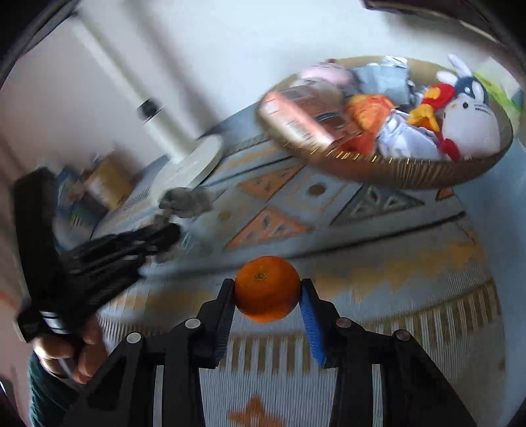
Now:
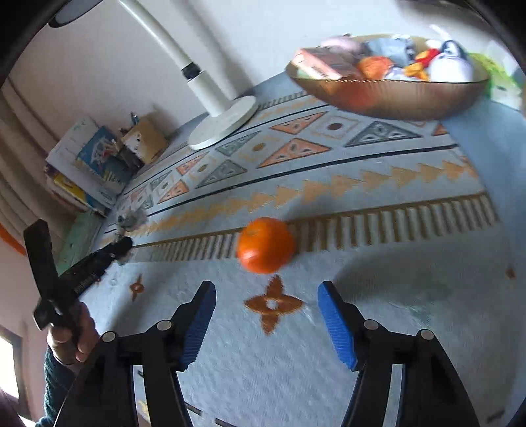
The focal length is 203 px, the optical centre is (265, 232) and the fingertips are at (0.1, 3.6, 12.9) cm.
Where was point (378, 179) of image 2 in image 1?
[371, 279]
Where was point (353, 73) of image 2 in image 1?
[345, 129]
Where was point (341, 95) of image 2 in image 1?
[327, 163]
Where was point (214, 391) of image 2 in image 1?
out of view
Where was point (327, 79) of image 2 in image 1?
[311, 146]
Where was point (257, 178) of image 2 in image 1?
[224, 266]
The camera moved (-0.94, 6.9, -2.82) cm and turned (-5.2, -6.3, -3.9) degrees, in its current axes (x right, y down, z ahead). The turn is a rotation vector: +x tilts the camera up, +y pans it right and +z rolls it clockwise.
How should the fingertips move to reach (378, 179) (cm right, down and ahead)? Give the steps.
Same point in image 1: (371, 279)
Lens distortion: too large to triangulate
Depth: about 14.1 cm
Right of the camera: about 9.1 cm
Down from the camera: about -4.3 cm
Offset = (right, down, depth) - fingertips = (9.1, -4.3, 14.1) - (0.1, 3.6, 12.9) = (9.0, -7.9, 1.2) cm
Between the fingers? no
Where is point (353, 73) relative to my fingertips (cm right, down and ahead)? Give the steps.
Same point in image 1: (345, 129)
Lens distortion: too large to triangulate
Depth: about 13.0 cm
Right of the camera: about 8.1 cm
Down from the camera: about -14.6 cm
Offset = (right, down, depth) - fingertips = (8.1, -14.6, 13.0) - (0.1, 3.6, 12.9) = (8.0, -18.2, 0.1) cm
Between the fingers? no
